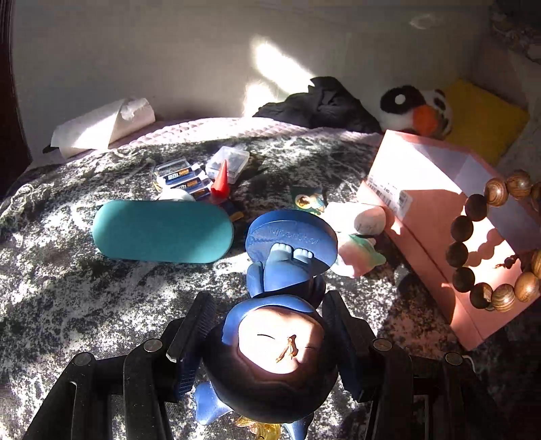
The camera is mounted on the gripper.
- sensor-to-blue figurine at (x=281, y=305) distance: 9.1 cm
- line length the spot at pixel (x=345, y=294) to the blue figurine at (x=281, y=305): 18.8 cm
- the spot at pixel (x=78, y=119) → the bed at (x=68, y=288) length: 38.2 cm
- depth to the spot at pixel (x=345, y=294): 25.5 cm
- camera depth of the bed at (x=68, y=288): 19.4 cm
